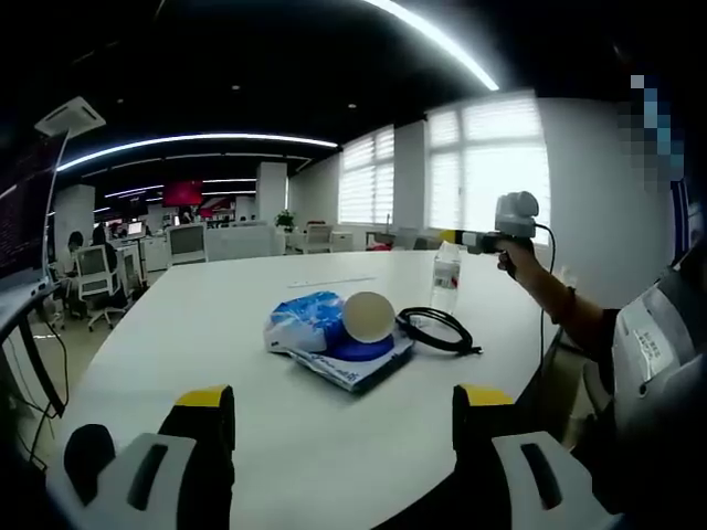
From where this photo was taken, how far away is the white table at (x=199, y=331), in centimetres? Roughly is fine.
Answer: 35
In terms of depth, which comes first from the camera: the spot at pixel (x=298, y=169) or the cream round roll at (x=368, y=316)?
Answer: cream round roll at (x=368, y=316)
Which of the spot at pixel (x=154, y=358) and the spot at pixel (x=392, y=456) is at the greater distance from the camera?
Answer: spot at pixel (x=154, y=358)
